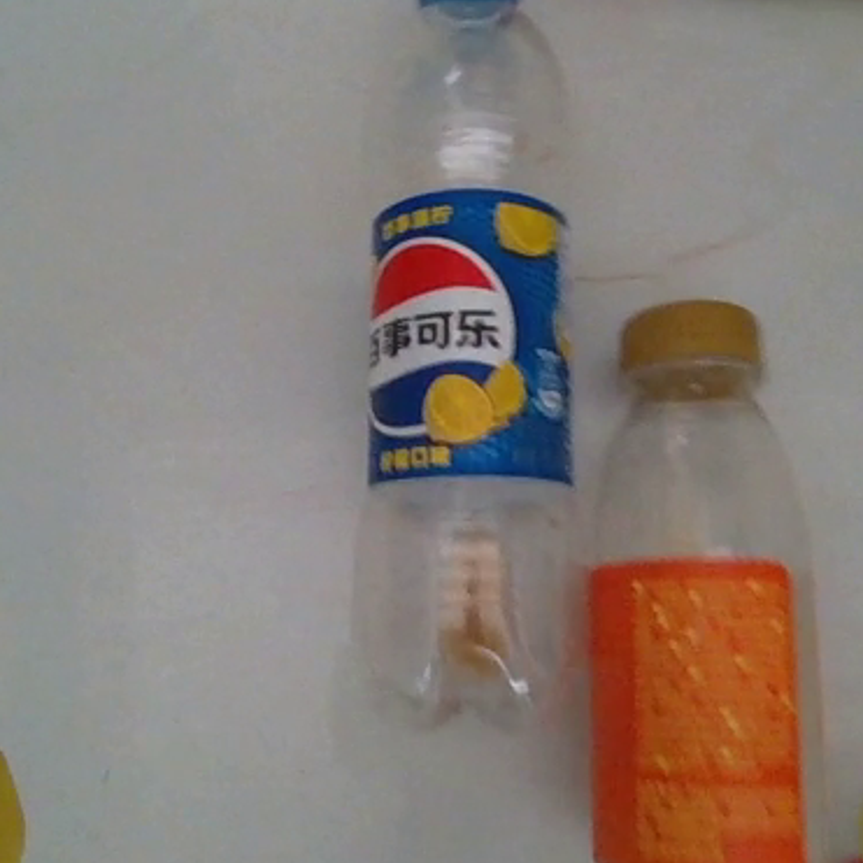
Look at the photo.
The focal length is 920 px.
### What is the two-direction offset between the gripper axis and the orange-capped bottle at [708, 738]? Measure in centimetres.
right 6.3, then down 7.9

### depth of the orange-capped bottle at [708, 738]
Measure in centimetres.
21.1

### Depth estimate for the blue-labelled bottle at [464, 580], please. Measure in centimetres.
22.9

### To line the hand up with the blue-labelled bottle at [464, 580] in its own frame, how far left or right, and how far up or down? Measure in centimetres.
right 0.7, then down 5.6

